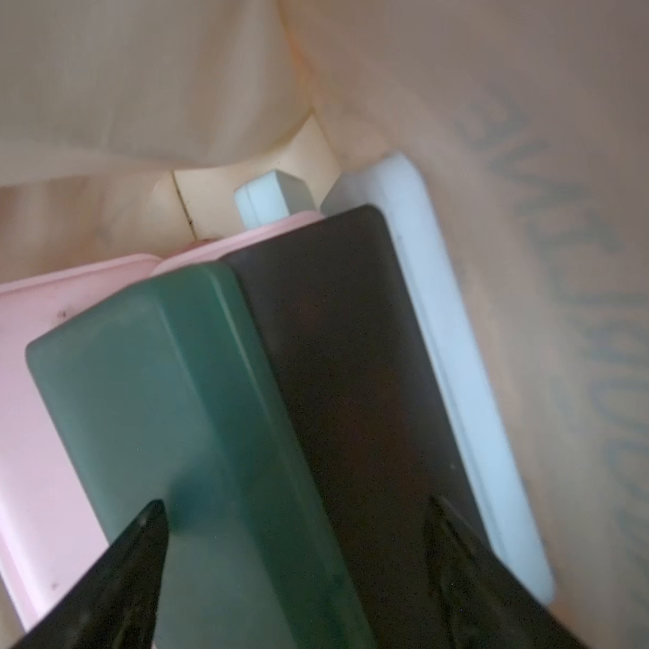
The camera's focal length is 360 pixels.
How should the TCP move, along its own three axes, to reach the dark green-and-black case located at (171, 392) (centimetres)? Left by 3.0cm, up by 3.3cm and forward by 0.9cm
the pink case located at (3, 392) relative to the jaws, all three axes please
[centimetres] Left by 9.8cm, up by 1.2cm and forward by 3.5cm
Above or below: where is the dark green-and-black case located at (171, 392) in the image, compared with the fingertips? Above
